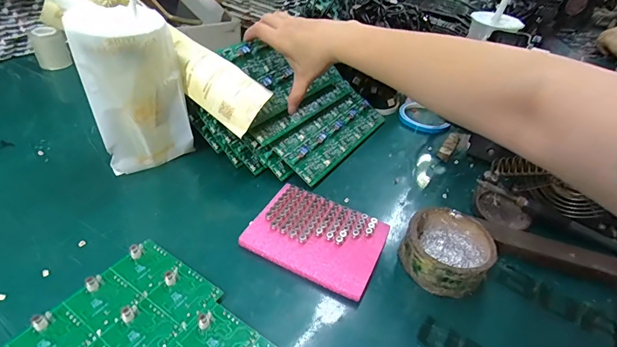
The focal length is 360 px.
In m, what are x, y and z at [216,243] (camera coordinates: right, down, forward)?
(-0.103, 0.079, 0.405)

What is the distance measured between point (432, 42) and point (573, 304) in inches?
12.15

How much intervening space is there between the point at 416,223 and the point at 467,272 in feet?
0.243

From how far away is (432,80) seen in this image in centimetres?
36.6

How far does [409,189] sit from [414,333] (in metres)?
0.210

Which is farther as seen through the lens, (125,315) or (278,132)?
(278,132)

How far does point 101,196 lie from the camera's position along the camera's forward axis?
438mm

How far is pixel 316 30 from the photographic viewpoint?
1.418 feet

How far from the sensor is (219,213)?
445 millimetres

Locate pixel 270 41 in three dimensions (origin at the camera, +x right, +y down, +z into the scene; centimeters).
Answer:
(-5.0, -17.0, 46.6)

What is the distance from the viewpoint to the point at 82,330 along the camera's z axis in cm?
30.6

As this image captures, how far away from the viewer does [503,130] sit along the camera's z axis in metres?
0.307

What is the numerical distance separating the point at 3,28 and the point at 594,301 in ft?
3.154

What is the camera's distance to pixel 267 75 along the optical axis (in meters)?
0.501

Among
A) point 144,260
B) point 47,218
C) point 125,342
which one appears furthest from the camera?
point 47,218

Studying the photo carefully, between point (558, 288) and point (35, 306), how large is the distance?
0.524 meters

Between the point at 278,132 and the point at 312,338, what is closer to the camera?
the point at 312,338

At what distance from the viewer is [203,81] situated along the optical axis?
1.432 feet

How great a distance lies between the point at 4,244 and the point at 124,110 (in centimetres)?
18.2

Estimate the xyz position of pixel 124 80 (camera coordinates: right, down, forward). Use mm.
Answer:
(-200, -101, 392)

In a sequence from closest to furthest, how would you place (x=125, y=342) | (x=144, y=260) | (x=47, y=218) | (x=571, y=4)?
1. (x=125, y=342)
2. (x=144, y=260)
3. (x=47, y=218)
4. (x=571, y=4)

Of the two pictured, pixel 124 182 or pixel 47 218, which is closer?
pixel 47 218

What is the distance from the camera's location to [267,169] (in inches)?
19.24
